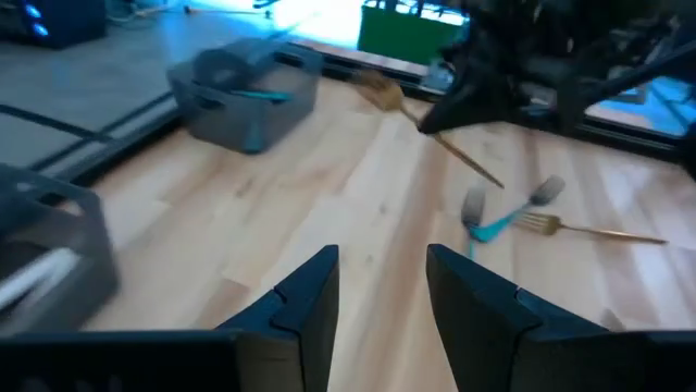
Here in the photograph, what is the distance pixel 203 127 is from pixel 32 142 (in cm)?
189.1

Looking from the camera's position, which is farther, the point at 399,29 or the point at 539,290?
the point at 399,29

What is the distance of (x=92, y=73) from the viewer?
7.656 feet

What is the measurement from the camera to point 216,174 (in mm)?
411

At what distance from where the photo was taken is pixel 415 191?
0.431 m

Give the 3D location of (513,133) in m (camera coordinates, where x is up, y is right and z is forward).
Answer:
(0.109, 0.268, 0.579)

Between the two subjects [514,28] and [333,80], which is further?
[333,80]

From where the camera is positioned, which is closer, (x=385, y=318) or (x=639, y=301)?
(x=385, y=318)

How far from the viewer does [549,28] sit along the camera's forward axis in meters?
0.290

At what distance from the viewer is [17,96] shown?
6.633ft

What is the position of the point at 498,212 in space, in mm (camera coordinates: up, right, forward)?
(-16, 175, 417)

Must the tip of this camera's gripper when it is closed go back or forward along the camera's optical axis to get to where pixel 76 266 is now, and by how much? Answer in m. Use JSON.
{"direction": "forward", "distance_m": 0.126}

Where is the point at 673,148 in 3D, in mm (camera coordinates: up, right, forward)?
(83, 525, 568)

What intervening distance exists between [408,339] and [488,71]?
0.232m

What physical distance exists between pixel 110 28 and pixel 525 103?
12.160 feet

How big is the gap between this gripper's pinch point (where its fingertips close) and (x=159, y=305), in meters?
0.244

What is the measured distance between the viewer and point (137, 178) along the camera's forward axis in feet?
1.276

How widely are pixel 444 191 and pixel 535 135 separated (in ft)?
0.844

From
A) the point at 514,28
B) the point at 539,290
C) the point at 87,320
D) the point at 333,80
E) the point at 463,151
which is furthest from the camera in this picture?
the point at 333,80

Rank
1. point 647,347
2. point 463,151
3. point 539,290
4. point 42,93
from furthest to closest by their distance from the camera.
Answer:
point 42,93
point 463,151
point 539,290
point 647,347

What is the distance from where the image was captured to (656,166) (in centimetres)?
55.2

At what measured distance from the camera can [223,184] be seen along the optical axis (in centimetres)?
39.9

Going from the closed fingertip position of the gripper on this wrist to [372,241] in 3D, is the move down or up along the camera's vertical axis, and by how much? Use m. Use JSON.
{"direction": "down", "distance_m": 0.023}

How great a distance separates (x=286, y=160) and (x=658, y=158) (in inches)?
23.55

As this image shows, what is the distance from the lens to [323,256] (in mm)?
96

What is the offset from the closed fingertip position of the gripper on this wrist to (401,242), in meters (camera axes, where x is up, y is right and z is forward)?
(-0.025, 0.042, 0.254)

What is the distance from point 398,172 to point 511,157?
18.9 cm
